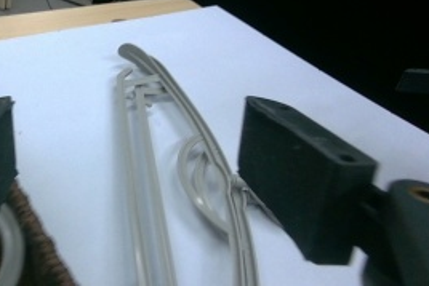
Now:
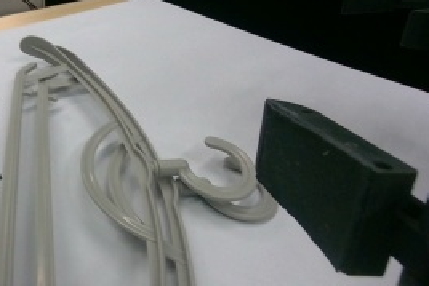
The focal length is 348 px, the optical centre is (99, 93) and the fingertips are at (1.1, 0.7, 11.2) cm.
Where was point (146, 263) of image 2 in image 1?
[229, 250]
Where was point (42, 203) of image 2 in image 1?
[152, 192]
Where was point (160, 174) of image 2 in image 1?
[235, 185]
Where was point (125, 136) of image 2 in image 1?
[207, 147]
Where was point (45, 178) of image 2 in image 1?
[151, 172]
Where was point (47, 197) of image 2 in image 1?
[154, 187]
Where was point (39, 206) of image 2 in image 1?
[151, 196]
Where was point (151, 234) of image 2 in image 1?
[231, 229]
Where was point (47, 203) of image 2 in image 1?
[155, 192]
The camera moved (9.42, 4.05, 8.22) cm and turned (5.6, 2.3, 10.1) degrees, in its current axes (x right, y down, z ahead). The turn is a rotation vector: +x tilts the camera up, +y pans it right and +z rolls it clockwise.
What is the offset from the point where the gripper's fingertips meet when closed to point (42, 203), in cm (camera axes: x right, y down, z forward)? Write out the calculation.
Match in image 1: (152, 192)
Lens distortion: small
Corrected for the turn = (152, 192) rotated by (-5.6, -2.3, -10.1) degrees = (159, 219)
Parallax in x = 159 − 42 = 117 px
Pixels from centre = 159 − 99 = 60 px
Depth = (focal length × move right − pixels from centre × move ahead) / parallax = (348 × 9.42 − 60 × 8.22) / 117 = (3278.16 − 493.2) / 117 = 2784.96 / 117 = 23.8 cm
Right of the camera = (x − centre x) × depth / focal length = (42 − 99) × 23.8 / 348 = -3.9 cm
Down from the camera = (y − centre y) × depth / focal length = (203 − 93) × 23.8 / 348 = 7.5 cm
From the fingertips = (right, down, depth) − fingertips = (-3.9, 7.5, 23.8) − (1.1, 0.7, 11.2) = (-5.0, 6.8, 12.6) cm
Between the fingers? no
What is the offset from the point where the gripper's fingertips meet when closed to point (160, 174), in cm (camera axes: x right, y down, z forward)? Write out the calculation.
Match in image 1: (235, 185)
Lens distortion: small
Corrected for the turn = (235, 185) rotated by (-5.6, -2.3, -10.1) degrees = (240, 196)
Parallax in x = 240 − 160 = 80 px
Pixels from centre = 240 − 99 = 141 px
Depth = (focal length × move right − pixels from centre × move ahead) / parallax = (348 × 9.42 − 141 × 8.22) / 80 = (3278.16 − 1159.02) / 80 = 2119.14 / 80 = 26.5 cm
Right of the camera = (x − centre x) × depth / focal length = (160 − 99) × 26.5 / 348 = 4.6 cm
Down from the camera = (y − centre y) × depth / focal length = (174 − 93) × 26.5 / 348 = 6.2 cm
From the fingertips = (right, down, depth) − fingertips = (4.6, 6.2, 26.5) − (1.1, 0.7, 11.2) = (3.5, 5.5, 15.3) cm
Between the fingers? no
